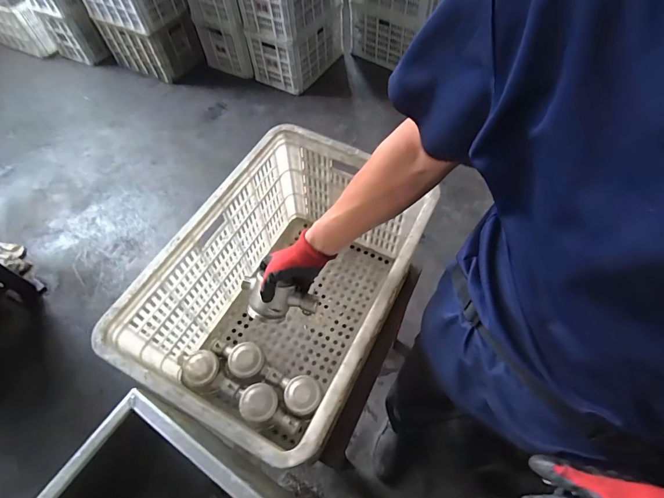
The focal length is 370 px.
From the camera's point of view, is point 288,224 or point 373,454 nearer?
point 288,224

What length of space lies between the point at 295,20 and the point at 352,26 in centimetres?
55.6

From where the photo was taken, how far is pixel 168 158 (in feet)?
6.775

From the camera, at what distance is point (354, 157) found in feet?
2.527

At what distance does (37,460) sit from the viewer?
136.9cm

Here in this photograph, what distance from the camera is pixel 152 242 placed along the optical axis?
1.809 m

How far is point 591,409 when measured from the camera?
0.350 meters

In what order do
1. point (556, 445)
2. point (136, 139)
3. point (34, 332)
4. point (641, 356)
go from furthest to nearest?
point (136, 139) → point (34, 332) → point (556, 445) → point (641, 356)

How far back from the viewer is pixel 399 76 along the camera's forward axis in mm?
378

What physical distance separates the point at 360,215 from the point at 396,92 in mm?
173

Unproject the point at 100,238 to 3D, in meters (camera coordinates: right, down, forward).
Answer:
(-1.128, -0.052, 1.819)

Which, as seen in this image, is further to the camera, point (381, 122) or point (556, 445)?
point (381, 122)

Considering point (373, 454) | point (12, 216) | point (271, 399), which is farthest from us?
point (12, 216)

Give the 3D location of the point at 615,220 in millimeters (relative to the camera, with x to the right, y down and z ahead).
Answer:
(162, -16, 214)

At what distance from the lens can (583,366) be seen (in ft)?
1.075

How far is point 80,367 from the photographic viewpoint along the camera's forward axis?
5.113ft

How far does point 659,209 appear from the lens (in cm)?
19.5

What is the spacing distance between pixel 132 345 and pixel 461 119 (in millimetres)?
625

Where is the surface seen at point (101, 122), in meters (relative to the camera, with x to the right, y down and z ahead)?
(-1.340, -0.735, 2.178)

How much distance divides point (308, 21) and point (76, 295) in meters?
1.966

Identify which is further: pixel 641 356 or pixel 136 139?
pixel 136 139

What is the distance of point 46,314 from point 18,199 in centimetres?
68.3

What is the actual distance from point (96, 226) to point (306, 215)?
54.30 inches
